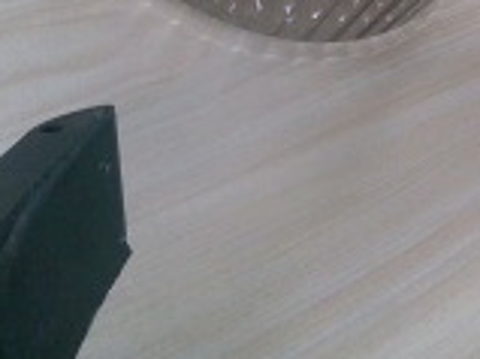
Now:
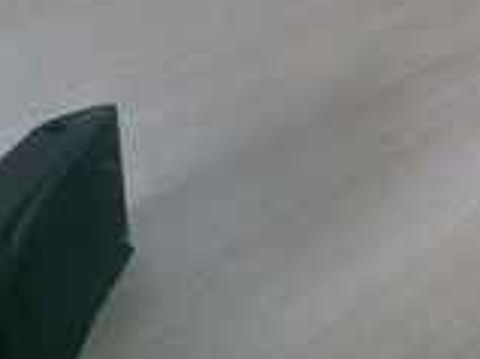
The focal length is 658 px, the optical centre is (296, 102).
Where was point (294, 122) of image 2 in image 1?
out of view
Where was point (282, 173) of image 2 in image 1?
out of view
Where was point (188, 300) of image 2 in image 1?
out of view
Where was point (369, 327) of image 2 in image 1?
out of view
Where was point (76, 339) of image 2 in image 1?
on the gripper
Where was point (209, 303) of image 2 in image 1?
out of view
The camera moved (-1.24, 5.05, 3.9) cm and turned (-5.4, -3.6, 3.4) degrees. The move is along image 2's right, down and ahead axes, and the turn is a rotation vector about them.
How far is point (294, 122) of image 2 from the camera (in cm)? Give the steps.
Match in image 1: out of view, so can't triangulate
Depth ≈ 14.3 cm
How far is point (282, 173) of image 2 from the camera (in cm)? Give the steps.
Match in image 1: out of view, so can't triangulate
Depth ≈ 13.7 cm
